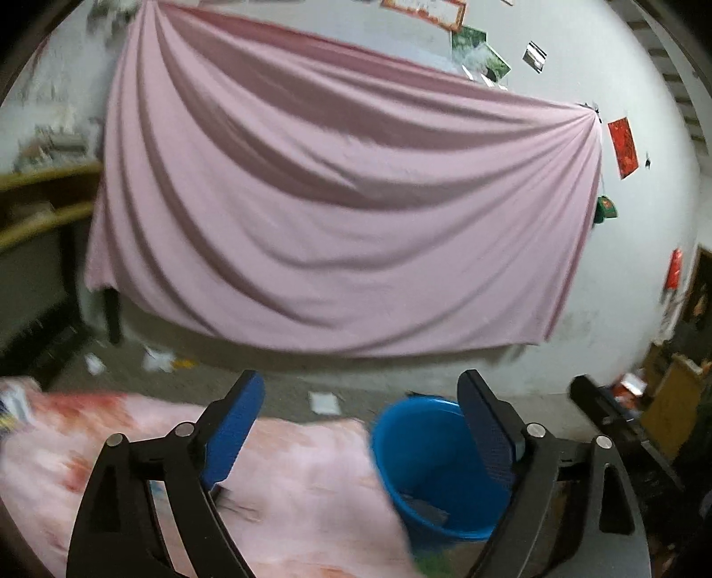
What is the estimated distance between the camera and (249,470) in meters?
0.207

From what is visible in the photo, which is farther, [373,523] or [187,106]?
[187,106]

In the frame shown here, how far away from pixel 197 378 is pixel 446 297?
93.6 centimetres

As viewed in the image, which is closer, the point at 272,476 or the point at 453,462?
the point at 272,476

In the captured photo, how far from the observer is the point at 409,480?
49.2 centimetres

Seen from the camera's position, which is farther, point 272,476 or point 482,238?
point 482,238

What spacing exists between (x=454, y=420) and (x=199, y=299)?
724 millimetres

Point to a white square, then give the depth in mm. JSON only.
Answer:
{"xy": [324, 401], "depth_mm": 973}

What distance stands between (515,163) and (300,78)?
730 millimetres

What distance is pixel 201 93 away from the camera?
0.505 metres

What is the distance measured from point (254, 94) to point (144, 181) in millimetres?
394

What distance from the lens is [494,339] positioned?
38.27 inches

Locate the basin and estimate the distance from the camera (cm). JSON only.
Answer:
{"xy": [418, 462], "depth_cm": 47.2}

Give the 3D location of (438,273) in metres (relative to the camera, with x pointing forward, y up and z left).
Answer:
(0.849, 0.084, -0.260)

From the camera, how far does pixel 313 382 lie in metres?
1.043

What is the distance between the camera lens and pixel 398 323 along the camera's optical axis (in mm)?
862

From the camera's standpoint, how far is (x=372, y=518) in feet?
0.623

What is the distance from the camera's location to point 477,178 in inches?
29.23

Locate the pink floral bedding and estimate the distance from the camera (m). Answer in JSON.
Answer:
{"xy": [311, 488], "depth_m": 0.210}

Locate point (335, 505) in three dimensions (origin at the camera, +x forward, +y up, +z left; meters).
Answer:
(0.198, -0.189, 0.020)
